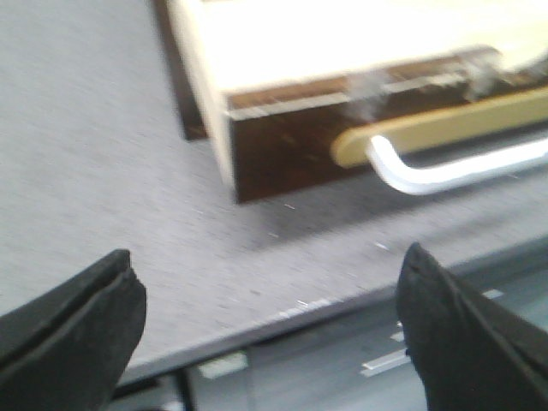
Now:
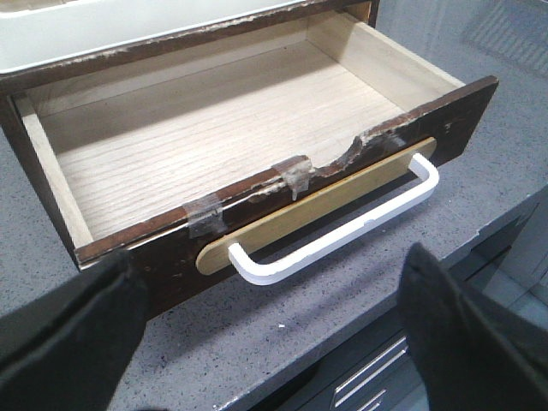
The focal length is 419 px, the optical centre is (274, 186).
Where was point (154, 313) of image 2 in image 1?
[272, 191]
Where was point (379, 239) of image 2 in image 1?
[509, 184]
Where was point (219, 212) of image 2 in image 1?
[387, 95]
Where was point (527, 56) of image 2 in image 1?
out of view
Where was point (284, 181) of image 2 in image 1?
[467, 75]
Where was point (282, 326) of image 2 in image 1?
[381, 246]
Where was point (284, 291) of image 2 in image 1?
[389, 213]
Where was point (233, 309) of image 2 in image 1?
[332, 216]
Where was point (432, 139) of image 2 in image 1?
out of view
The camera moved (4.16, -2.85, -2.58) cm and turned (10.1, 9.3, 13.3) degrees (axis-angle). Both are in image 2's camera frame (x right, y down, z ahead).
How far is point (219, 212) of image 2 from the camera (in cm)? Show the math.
Match in image 1: (387, 95)
Lens distortion: small
Without the rotation = (387, 95) rotated by (-10.1, -9.3, -13.3) degrees = (301, 157)
Shift in x = 301 - 219 = 82 px
Pixels from centre = 301 - 274 = 27 px
Depth = (focal length * move right - pixels from centre * move ahead) / shift = (419 * 4.16 - 27 * (-2.58)) / 82 = (1743.04 - (-69.66)) / 82 = 1812.7 / 82 = 22.1 cm
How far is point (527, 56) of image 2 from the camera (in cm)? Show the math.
Match in image 1: out of view, so can't triangulate
Estimated depth ~ 71.7 cm
